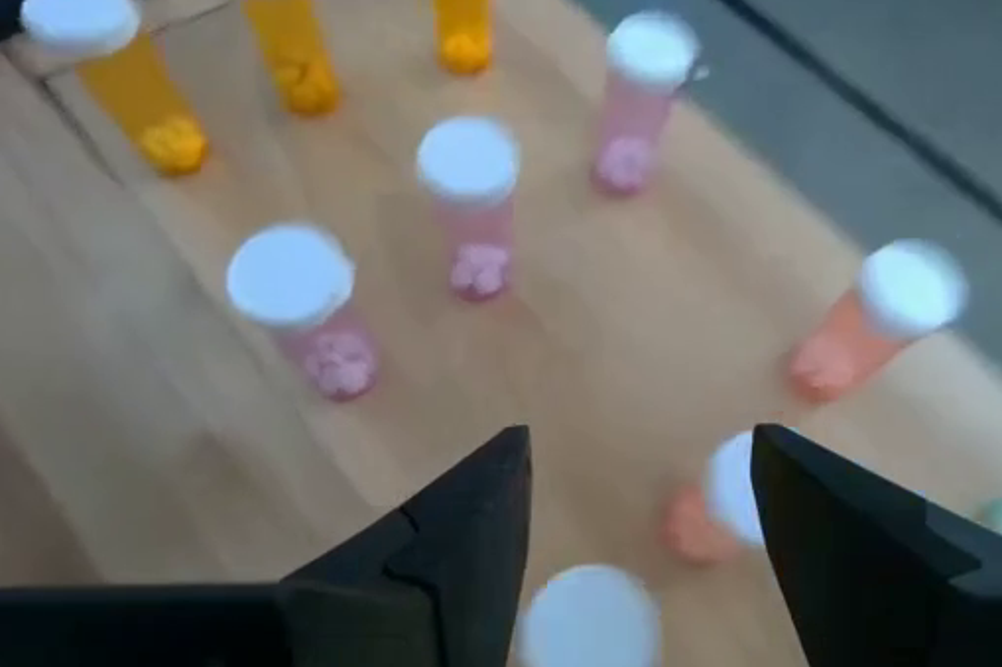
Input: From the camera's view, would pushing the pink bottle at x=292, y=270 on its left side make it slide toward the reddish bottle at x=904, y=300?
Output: yes
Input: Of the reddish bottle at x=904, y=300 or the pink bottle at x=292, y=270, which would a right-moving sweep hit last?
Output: the reddish bottle
